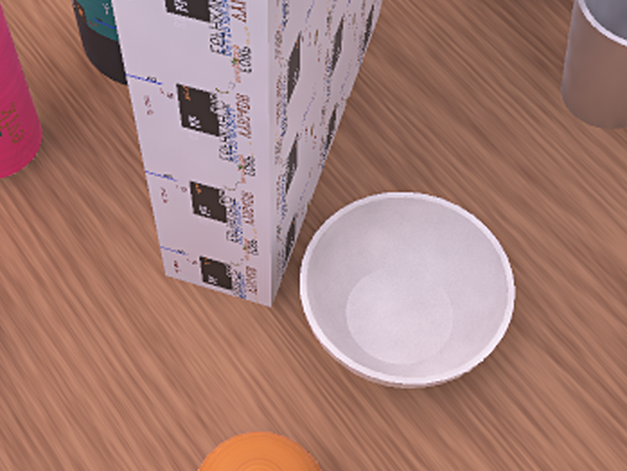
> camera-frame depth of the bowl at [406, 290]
56.7 cm
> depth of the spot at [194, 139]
44.6 cm
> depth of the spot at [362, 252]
56.7 cm
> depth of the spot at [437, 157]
61.0 cm
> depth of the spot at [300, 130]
49.7 cm
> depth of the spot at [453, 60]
64.1 cm
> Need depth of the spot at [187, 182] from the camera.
47.9 cm
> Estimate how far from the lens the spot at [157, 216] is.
51.6 cm
